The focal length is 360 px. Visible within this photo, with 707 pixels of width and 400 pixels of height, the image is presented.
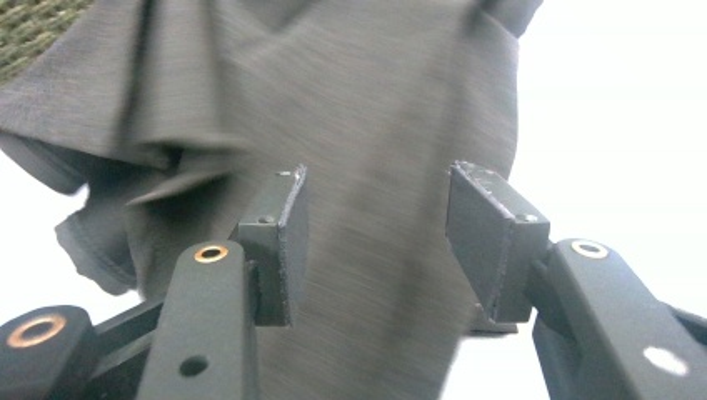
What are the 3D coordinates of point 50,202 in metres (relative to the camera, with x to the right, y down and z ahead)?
(-0.216, 0.002, 0.257)

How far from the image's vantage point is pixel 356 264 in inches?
7.56

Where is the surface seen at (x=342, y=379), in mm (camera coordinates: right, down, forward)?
(-5, 84, 169)

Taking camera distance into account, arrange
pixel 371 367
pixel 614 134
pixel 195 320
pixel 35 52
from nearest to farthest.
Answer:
pixel 195 320, pixel 371 367, pixel 614 134, pixel 35 52

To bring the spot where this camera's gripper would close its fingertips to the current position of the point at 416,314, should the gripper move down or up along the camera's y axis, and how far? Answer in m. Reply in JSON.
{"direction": "down", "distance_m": 0.051}

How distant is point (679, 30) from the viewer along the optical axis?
10.16 inches

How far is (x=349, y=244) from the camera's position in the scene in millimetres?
196

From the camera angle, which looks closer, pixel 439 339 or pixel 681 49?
pixel 439 339

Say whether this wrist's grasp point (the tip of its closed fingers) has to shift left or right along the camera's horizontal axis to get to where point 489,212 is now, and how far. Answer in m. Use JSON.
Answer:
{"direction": "right", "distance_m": 0.023}

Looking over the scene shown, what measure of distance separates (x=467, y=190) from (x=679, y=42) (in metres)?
0.273

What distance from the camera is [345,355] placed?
174mm

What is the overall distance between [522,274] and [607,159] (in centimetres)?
17.5

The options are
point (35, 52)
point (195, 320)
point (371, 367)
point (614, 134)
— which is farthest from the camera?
point (35, 52)

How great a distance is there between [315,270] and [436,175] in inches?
3.46

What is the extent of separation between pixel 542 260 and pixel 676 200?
168 mm

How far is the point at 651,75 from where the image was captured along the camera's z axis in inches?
9.41

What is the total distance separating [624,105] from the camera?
0.751ft

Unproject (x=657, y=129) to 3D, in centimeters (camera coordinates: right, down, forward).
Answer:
(18.2, -4.2, 21.5)

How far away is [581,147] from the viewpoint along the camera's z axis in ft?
0.713

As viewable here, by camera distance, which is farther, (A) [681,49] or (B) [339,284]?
(A) [681,49]

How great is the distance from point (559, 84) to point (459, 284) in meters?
0.164

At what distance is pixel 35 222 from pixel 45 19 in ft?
0.613

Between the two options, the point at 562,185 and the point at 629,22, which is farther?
the point at 629,22

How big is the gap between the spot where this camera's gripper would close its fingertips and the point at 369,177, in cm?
10.1

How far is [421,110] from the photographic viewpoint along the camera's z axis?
0.231 metres

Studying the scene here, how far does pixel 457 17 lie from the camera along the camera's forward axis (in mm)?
250

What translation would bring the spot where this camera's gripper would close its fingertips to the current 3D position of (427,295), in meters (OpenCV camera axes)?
(0.030, 0.043, 0.074)
